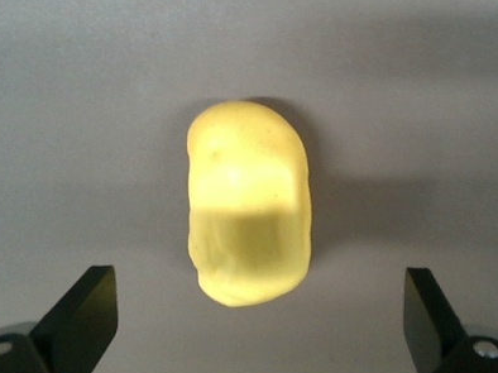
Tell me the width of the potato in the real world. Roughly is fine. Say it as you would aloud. Five centimetres.
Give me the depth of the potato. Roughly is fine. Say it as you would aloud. Twenty centimetres.
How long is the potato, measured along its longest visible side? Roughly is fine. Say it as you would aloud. Nine centimetres.
